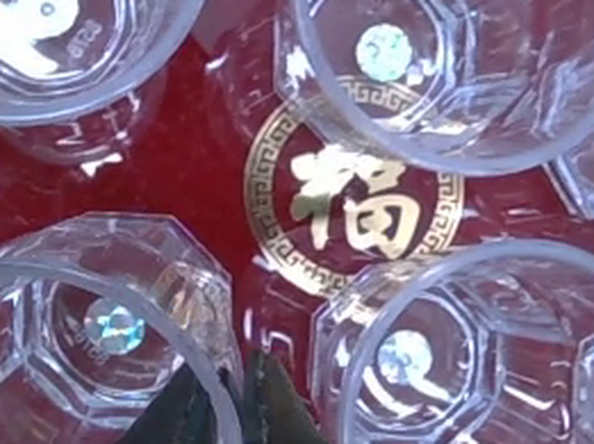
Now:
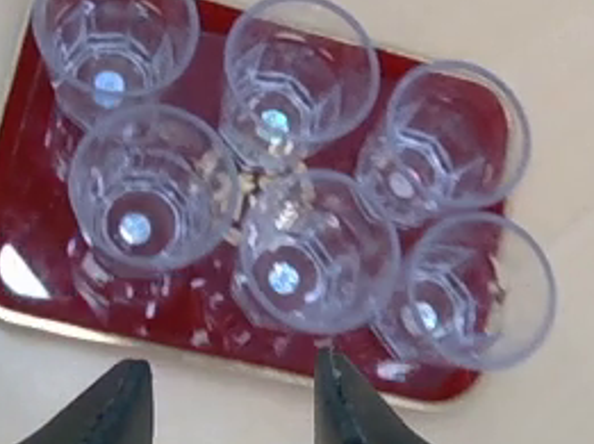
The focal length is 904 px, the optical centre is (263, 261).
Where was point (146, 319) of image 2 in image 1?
out of view
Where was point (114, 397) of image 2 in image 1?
on the gripper
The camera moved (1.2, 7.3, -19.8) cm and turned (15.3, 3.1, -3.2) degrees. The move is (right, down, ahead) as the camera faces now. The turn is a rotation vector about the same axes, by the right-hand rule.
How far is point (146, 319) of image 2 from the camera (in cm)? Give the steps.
In image 1: out of view, so can't triangulate
Depth ≈ 38.6 cm
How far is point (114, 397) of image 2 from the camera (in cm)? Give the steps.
In image 1: it moves with the camera, so can't triangulate
Depth ≈ 12.0 cm
